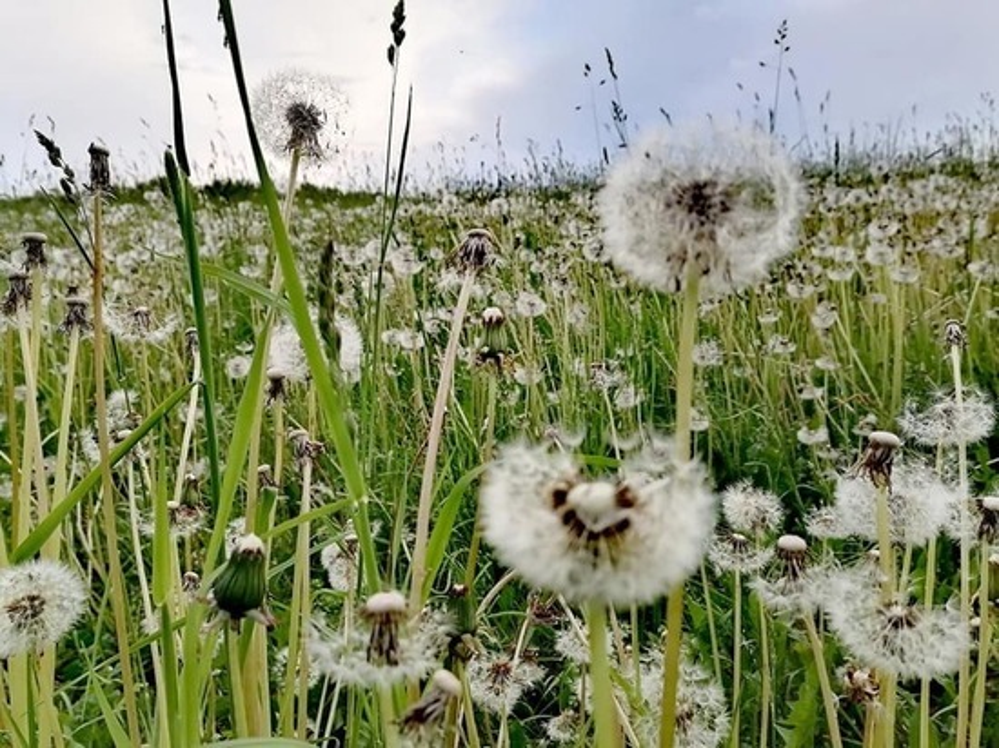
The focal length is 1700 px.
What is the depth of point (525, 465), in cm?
38.3
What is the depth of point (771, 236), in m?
0.406
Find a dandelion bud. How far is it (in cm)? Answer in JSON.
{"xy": [242, 581], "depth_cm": 46.1}
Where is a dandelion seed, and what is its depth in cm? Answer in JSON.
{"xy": [596, 523], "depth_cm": 35.4}
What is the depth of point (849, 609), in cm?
53.7
